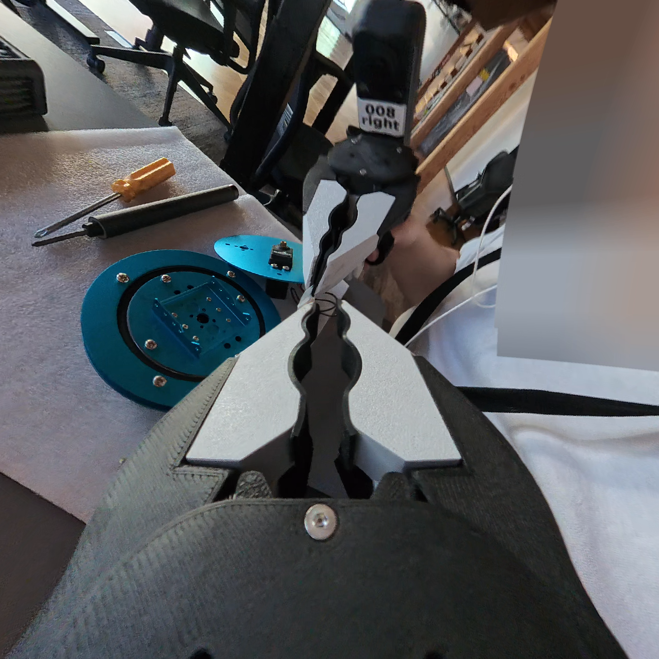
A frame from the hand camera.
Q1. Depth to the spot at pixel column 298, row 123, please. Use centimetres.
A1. 81.6 centimetres from the camera.

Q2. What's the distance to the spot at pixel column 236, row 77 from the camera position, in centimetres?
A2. The spot at pixel column 236, row 77 sits about 218.5 centimetres away.

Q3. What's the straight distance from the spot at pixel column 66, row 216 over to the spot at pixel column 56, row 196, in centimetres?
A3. About 1.9 centimetres apart.

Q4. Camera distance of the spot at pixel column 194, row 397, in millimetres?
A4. 80 millimetres from the camera.

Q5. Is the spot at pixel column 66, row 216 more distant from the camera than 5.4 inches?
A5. yes

